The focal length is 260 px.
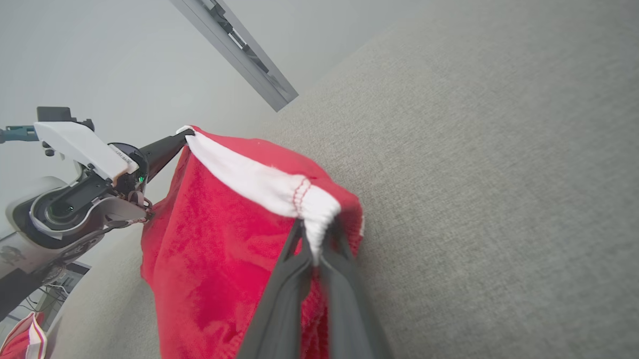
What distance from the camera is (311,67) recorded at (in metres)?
0.583

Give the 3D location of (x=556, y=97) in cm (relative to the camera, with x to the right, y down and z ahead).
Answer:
(10.7, -3.7, 12.0)

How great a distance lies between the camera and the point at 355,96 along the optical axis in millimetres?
236

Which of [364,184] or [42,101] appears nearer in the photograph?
[364,184]

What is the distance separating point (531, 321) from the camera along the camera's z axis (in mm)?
80

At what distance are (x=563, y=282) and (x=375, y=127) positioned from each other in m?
0.132

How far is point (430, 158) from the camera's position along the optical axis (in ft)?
0.461

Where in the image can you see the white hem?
(312, 207)

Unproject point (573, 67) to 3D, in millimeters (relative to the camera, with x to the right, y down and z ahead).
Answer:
(120, -53, 125)

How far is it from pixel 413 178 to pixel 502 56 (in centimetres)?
9.3

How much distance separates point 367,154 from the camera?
0.173 meters

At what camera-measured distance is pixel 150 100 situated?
1.910ft

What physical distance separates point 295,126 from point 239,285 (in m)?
0.176

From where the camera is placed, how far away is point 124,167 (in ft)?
0.695

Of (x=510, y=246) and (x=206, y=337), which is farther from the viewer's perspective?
(x=206, y=337)

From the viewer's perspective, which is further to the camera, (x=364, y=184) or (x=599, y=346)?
(x=364, y=184)

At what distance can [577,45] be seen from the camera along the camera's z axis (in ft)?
0.431
